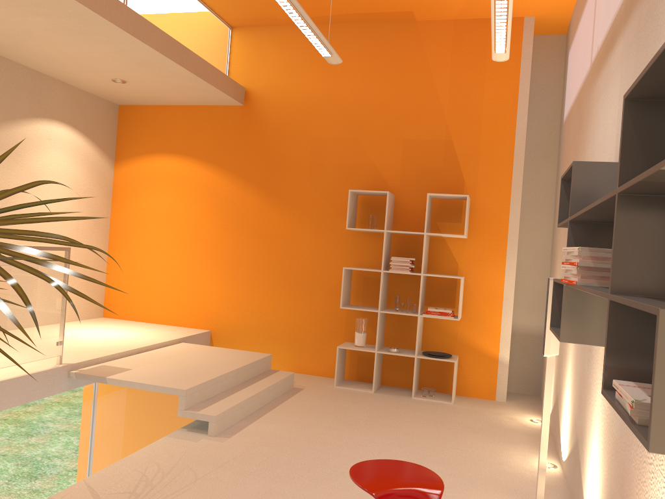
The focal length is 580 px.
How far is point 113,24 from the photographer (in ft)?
14.2

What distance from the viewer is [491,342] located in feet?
19.0

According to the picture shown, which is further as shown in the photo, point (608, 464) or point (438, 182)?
point (438, 182)

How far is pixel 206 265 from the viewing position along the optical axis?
666 centimetres

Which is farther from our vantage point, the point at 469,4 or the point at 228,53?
the point at 228,53

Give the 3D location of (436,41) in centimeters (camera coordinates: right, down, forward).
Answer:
(108, -216, 600)

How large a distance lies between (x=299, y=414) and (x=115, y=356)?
1.67 m

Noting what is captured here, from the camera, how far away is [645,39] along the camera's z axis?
2.45 meters

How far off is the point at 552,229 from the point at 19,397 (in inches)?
202

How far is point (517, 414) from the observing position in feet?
17.3

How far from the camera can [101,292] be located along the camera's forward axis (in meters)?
6.97

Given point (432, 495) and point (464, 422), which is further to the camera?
point (464, 422)

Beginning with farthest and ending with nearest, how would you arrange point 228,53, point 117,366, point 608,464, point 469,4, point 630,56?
point 228,53 > point 469,4 > point 117,366 > point 630,56 > point 608,464

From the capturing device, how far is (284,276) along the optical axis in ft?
21.0

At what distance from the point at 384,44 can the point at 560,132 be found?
2.06 metres

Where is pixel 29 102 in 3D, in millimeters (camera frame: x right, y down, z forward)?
(-3005, -1459, 5712)

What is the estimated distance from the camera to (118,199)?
7.00 m

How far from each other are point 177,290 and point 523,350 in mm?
3957

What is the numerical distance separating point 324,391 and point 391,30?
150 inches

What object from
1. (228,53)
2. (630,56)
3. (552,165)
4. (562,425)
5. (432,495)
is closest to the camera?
(432,495)

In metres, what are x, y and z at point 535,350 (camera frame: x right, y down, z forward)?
(2.16, 1.08, 6.14)

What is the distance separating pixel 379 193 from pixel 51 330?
3.23 meters

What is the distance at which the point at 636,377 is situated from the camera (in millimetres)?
1485
